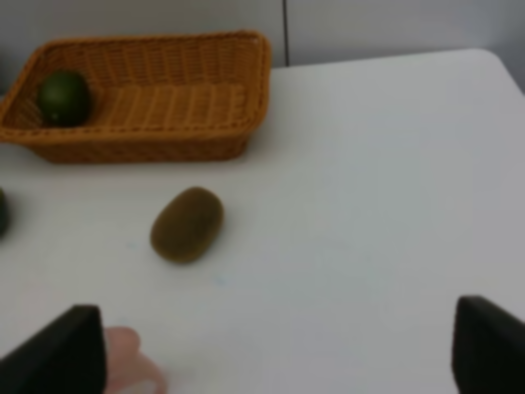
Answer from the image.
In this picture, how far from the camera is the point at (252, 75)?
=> 60.4 cm
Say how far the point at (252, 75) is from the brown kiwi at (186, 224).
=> 23.4 cm
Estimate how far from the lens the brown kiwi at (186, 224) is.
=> 45.5 cm
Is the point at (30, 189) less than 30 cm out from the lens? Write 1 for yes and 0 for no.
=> 0
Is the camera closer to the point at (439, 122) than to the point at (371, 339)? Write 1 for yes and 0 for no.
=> 0
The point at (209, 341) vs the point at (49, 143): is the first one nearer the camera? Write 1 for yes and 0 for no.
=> 1
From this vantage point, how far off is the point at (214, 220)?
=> 46.9 cm
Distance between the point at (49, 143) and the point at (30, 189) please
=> 7.0 cm
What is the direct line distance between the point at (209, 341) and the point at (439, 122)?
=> 35.6 cm
